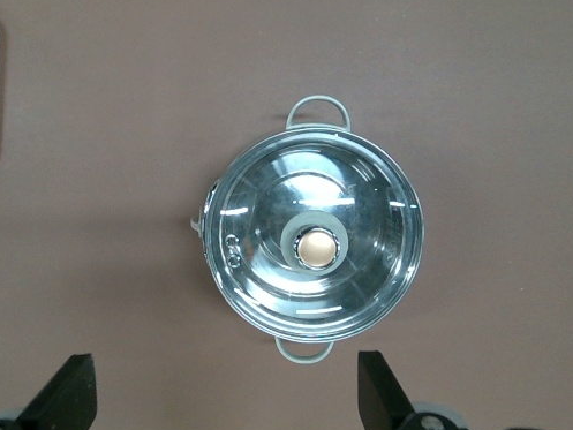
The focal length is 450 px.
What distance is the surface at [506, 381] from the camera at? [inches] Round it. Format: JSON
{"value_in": 26}
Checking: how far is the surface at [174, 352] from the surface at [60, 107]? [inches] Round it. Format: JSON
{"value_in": 15}
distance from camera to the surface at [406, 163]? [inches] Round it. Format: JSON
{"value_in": 24}
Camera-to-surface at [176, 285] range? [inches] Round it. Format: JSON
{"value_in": 25}
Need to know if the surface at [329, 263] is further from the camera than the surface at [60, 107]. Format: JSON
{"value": false}
